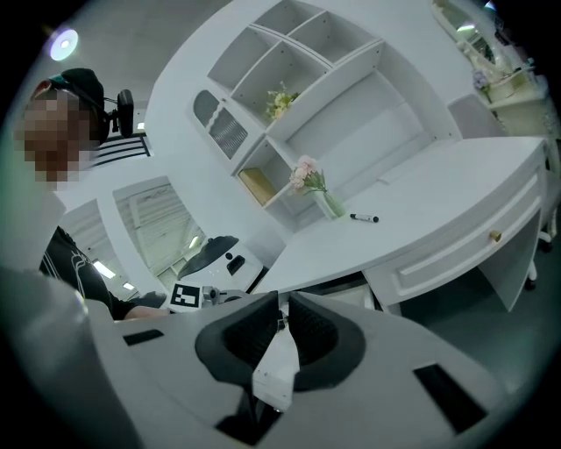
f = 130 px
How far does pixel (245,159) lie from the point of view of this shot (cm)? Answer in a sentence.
Looking through the camera, pixel (245,159) is about 65.2 centimetres away.
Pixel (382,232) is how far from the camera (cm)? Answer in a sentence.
From the lens, pixel (382,232) is about 27.5 centimetres away.
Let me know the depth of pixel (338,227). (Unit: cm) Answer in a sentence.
The distance from the camera to pixel (338,227) is 48.5 centimetres.
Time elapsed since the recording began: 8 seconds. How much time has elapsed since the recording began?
The time elapsed since the recording began is 8 seconds.
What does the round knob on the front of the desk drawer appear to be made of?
The knob appears to be made of brass-coloured metal.
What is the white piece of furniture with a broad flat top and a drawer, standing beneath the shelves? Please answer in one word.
Desk
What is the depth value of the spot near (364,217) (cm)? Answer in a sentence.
The range from the camera to the spot near (364,217) is 37.7 centimetres.
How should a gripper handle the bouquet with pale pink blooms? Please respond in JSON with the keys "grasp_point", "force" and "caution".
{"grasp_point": "the lower part, below the blooms", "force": "gentle", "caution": "avoid crushing or bending the petals"}
